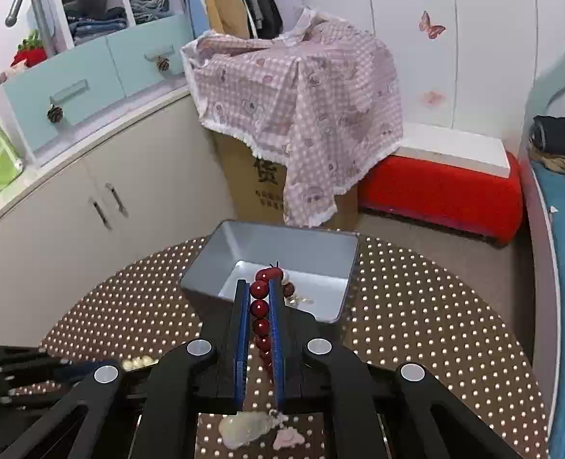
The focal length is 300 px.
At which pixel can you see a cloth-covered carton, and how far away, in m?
(301, 101), 0.749 m

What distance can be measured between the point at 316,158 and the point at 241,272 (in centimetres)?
56.9

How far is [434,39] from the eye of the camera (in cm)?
100.9

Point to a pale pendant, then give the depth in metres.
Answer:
[245,427], 0.196 metres

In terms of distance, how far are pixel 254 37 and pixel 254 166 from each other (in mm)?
610

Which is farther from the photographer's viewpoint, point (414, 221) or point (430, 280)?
point (414, 221)

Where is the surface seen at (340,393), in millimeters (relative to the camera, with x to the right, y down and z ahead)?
(14, 39, 62)

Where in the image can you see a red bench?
[440,186]

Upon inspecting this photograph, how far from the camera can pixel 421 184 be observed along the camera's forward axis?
3.792 ft

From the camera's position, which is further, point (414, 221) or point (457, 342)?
point (414, 221)

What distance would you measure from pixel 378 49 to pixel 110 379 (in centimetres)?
131.1

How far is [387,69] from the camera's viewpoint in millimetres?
1077

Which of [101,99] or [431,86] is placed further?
[431,86]

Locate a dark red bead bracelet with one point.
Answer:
[261, 308]

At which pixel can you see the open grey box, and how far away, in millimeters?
[233, 249], 330 millimeters

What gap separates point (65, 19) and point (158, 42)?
37.0 cm

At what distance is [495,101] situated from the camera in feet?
3.376

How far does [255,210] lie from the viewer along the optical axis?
123.7 centimetres

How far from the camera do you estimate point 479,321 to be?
236 millimetres

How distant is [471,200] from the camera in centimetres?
106.6

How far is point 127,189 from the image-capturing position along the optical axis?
0.842 m

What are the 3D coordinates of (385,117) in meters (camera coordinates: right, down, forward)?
(0.435, -0.461, 1.128)
